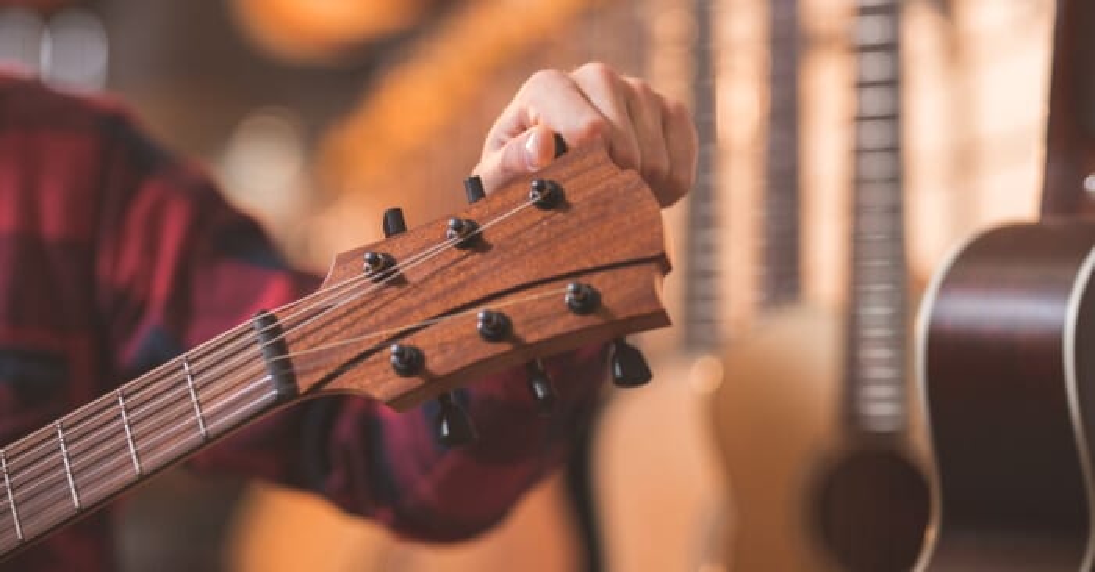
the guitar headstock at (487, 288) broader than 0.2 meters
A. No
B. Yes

A

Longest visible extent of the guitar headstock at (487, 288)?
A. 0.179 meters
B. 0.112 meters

A

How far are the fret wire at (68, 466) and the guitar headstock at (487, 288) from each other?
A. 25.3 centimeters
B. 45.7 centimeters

A

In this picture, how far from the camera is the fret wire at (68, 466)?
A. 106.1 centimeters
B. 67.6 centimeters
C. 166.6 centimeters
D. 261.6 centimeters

A

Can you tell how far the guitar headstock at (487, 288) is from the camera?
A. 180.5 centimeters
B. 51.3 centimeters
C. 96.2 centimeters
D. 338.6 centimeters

C

